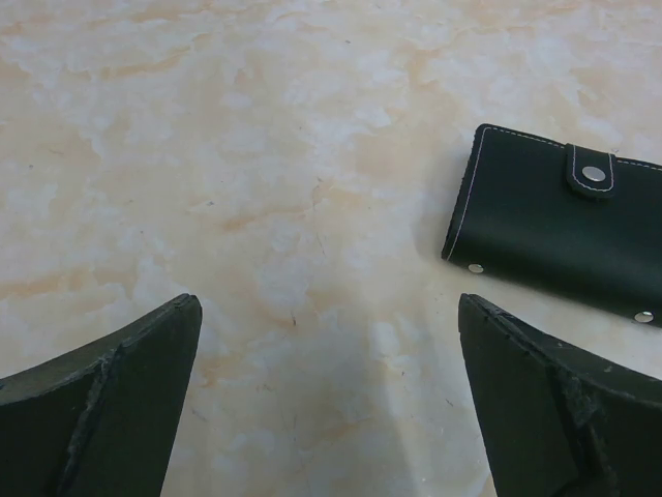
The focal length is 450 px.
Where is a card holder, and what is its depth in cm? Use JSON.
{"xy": [580, 223], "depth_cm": 19.0}
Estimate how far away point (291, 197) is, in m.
0.231
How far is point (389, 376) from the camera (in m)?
0.189
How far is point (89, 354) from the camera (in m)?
0.094
